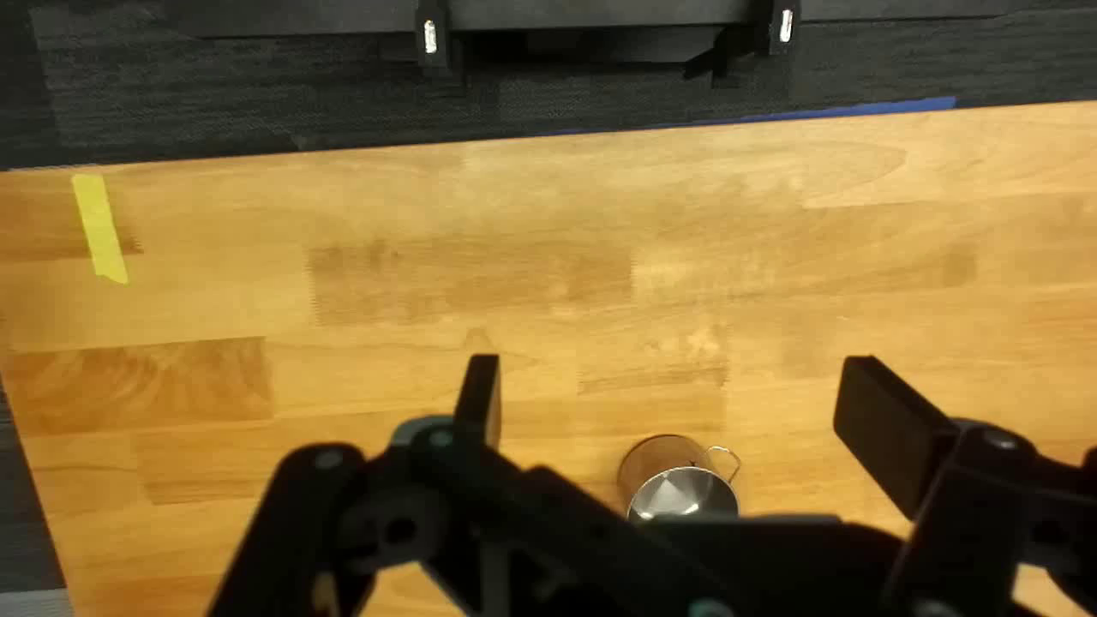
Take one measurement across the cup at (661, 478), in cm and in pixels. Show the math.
Actual size ≈ 11.5 cm
Edges: (617, 481), (737, 473)
Apparent size = sqrt((737 - 617)^2 + (481 - 473)^2) = 120 px
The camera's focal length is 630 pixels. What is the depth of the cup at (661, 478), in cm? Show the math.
Depth = focal length * actual size / apparent size = 630 * 11.5 / 120 = 60.4 cm
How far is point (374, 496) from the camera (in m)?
0.108
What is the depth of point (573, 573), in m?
0.078
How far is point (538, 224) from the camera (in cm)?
51.5
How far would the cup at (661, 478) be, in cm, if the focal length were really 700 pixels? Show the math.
Depth = focal length * actual size / apparent size = 700 * 11.5 / 120 = 67.1 cm
